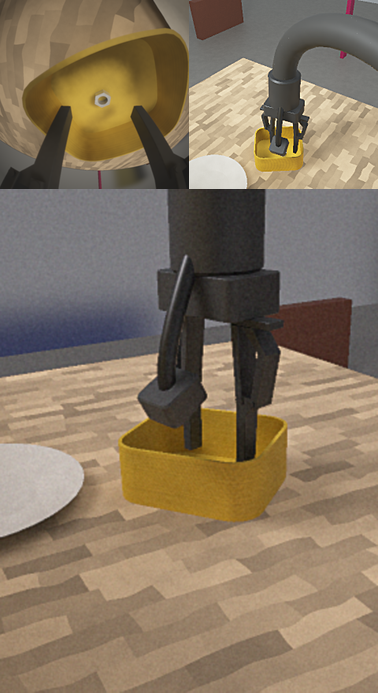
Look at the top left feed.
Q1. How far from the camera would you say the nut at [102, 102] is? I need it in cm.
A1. 9.9 cm

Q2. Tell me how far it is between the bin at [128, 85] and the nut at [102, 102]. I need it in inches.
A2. 1.4 in

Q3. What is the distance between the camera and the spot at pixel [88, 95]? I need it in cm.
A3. 9.9 cm

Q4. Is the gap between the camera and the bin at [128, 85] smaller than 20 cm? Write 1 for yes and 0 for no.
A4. 1

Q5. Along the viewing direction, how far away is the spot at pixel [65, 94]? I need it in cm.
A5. 9.6 cm

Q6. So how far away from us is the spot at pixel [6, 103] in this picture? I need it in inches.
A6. 4.1 in

